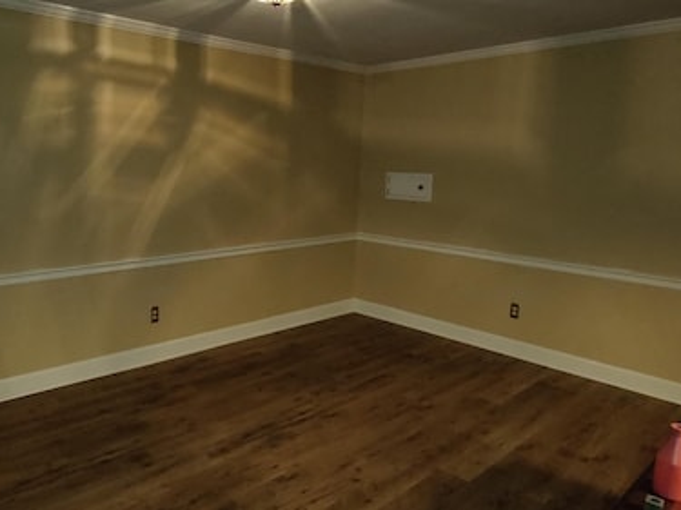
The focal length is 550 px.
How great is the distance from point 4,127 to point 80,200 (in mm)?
555

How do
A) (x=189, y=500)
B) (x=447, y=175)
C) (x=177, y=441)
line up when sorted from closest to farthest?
(x=189, y=500) → (x=177, y=441) → (x=447, y=175)

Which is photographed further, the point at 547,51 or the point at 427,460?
the point at 547,51

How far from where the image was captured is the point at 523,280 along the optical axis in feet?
13.3

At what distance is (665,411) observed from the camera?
336 cm

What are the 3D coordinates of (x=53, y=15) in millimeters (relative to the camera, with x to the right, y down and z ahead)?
(-1531, -1282, 2741)

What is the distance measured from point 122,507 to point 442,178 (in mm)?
3235

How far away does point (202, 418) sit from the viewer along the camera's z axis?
282 cm

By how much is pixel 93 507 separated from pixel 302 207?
9.25 ft

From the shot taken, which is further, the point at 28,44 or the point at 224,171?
the point at 224,171

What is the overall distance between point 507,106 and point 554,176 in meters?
0.59

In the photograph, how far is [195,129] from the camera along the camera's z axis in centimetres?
354

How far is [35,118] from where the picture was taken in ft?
9.00

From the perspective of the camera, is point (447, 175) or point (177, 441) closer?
point (177, 441)

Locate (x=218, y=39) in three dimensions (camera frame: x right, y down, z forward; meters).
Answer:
(-0.81, -1.43, 3.55)

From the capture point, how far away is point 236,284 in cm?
400

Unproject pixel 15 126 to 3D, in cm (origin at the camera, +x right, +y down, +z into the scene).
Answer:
(-171, -68, 267)

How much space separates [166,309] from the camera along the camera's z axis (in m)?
3.56

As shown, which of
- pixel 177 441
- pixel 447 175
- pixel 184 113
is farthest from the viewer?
pixel 447 175

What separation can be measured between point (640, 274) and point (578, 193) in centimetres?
61

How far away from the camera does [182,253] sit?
142 inches

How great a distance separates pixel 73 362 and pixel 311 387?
144 centimetres

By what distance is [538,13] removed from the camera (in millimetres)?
3100
